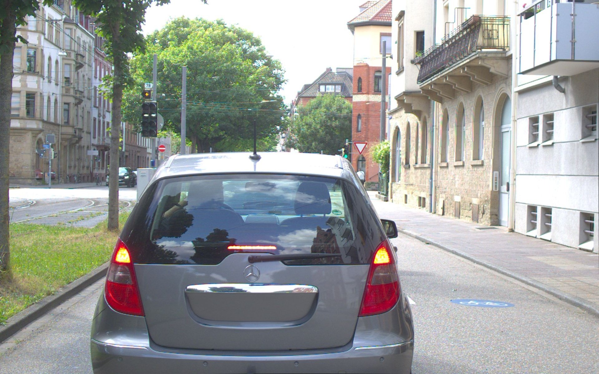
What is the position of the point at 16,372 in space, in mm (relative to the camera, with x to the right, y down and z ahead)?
(-2077, 1388, 7888)

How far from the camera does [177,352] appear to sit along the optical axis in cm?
549

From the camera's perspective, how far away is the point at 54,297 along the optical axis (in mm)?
11685

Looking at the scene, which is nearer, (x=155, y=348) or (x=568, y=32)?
(x=155, y=348)

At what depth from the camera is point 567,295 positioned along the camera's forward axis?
44.3 ft

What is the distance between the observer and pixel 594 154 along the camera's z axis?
68.3 ft

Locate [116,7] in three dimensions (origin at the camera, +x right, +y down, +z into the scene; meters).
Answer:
(-3.44, -3.33, 20.37)

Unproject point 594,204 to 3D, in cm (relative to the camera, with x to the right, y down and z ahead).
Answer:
(577, 41, 2078)

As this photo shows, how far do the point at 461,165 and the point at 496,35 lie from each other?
28.9ft

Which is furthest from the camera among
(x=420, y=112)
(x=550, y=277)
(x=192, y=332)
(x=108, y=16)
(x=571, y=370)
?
(x=420, y=112)

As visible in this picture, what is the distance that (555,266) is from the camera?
692 inches

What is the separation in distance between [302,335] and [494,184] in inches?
1004

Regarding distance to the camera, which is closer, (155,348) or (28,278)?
(155,348)

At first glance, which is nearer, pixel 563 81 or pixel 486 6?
pixel 563 81

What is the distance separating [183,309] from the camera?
216 inches

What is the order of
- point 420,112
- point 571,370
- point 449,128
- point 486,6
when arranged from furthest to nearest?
point 420,112 > point 449,128 > point 486,6 > point 571,370

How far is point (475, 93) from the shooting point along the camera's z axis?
110ft

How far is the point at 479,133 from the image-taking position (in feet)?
108

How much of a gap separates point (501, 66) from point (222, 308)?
75.8 feet

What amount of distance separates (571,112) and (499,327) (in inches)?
503

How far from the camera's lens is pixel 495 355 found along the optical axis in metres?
9.00

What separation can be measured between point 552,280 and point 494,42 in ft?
43.4

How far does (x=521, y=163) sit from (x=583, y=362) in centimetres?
1811
